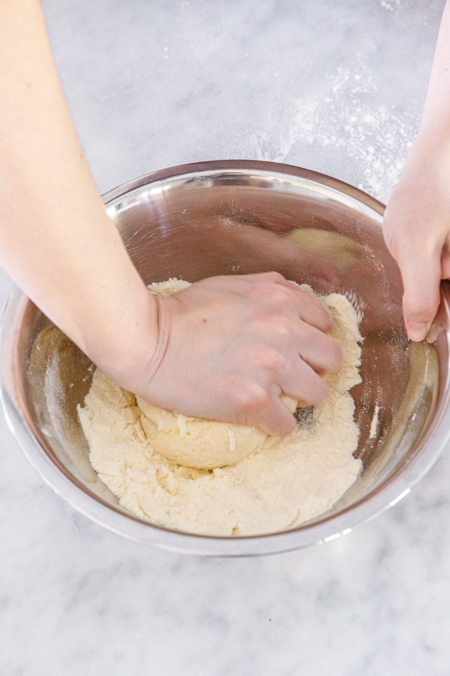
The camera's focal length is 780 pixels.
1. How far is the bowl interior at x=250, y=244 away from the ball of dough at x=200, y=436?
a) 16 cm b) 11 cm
a
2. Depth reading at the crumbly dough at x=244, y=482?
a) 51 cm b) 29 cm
a
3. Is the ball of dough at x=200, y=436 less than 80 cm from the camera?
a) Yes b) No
a
